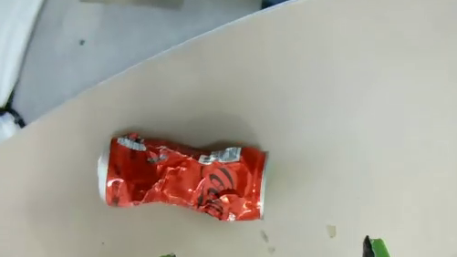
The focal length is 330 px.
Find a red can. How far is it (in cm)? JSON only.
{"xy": [181, 190], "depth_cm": 23.3}
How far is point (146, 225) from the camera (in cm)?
28.2
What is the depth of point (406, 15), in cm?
22.5
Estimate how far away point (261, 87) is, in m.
0.250
